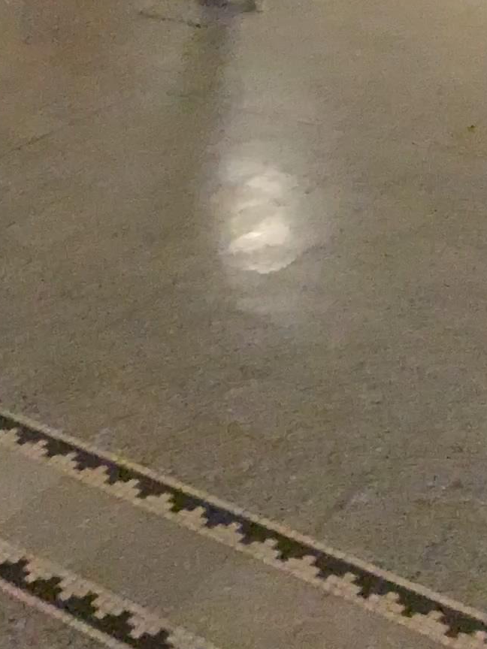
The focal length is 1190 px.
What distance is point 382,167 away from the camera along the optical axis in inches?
144

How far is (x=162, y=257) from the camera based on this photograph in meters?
3.18

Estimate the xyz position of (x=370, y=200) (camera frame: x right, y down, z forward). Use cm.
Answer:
(37, -36, 345)

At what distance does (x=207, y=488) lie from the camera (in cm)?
234

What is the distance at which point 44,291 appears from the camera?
303cm

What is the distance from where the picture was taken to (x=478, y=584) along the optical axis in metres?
2.10

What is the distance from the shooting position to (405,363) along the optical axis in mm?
2707

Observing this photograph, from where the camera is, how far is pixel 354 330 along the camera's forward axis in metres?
2.83

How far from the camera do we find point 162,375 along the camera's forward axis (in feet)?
8.82

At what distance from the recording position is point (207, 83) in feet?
14.3

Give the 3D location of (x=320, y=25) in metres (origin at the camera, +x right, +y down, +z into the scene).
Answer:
(0.32, -1.24, 4.89)

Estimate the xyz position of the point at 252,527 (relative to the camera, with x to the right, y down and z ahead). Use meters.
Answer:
(0.02, 0.37, 2.24)
